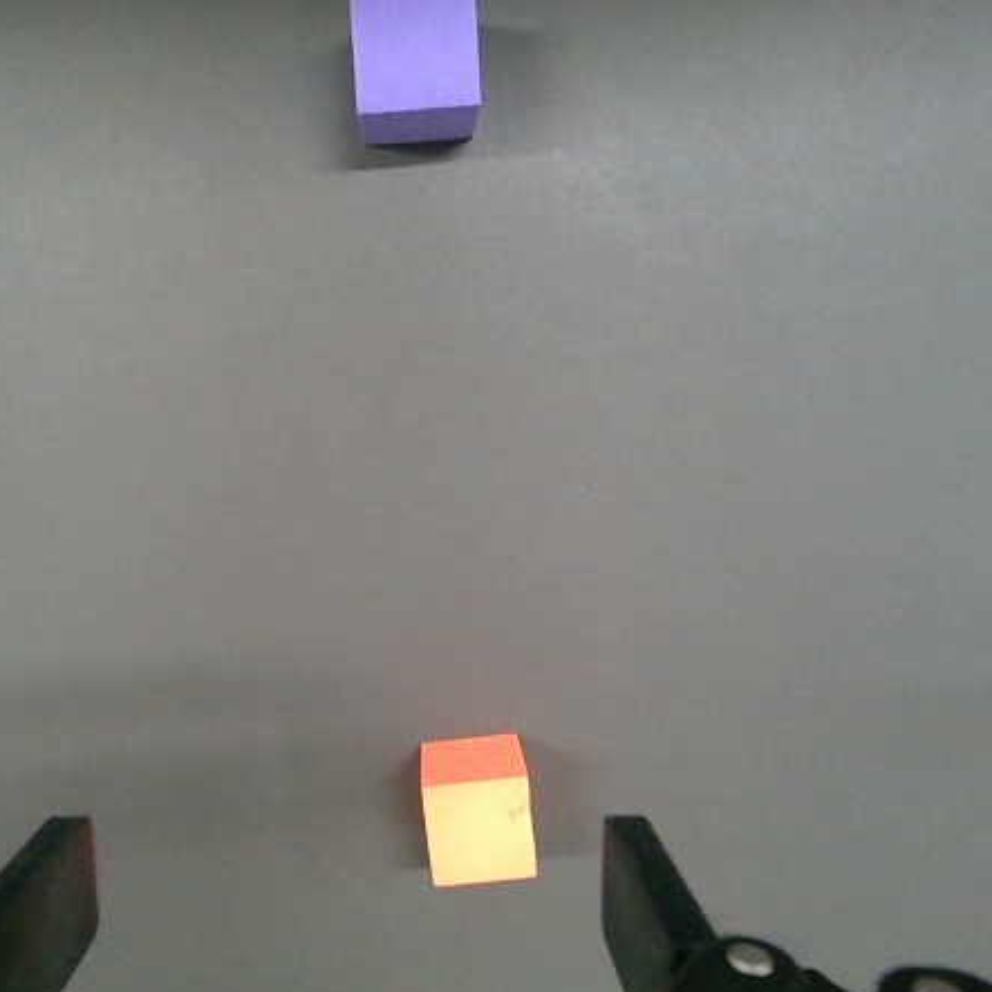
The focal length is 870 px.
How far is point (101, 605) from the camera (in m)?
0.534
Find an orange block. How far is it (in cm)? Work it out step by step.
Position in the image: (475, 811)
Opposite edges: (469, 736), (485, 883)
Size in the image = √((485 - 469)² + (883 - 736)²) = 148 px
True size ≈ 8.5 cm
Depth = focal length × true size / size in the image = 870 × 8.5 / 148 = 50.0 cm
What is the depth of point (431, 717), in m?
0.540
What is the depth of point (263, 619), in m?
0.532
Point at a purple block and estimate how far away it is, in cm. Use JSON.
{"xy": [413, 72], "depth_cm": 42.2}
